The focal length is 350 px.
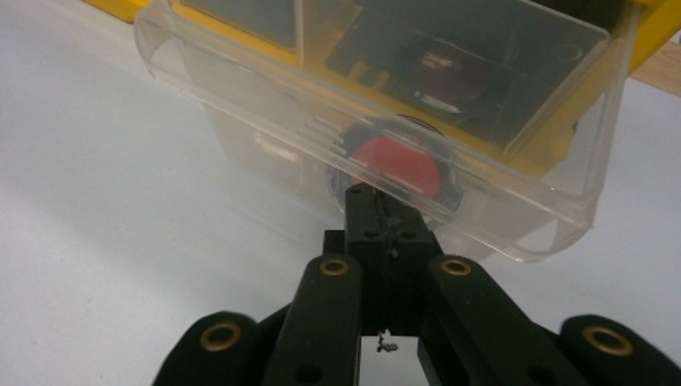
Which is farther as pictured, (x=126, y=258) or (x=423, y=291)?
(x=126, y=258)

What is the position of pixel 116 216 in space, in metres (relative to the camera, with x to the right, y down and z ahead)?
(-0.112, 0.012, 0.174)

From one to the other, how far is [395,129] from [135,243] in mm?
153

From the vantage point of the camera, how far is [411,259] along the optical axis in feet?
0.253

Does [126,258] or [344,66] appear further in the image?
[344,66]

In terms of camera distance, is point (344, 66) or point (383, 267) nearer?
point (383, 267)

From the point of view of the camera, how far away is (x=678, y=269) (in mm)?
180

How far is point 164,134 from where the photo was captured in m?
0.197

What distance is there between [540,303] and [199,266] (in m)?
0.165

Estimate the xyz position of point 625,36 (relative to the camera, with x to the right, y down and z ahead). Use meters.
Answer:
(0.082, -0.045, 0.100)

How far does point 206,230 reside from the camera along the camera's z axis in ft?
0.569

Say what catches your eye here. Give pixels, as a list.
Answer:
- drawer (386, 105)

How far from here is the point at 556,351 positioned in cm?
5.0

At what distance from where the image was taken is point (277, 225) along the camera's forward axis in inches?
6.98

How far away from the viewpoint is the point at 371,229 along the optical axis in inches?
3.21

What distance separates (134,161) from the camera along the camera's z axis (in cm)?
18.8

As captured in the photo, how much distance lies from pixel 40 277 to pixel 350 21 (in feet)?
0.607

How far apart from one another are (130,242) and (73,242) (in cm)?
2.7
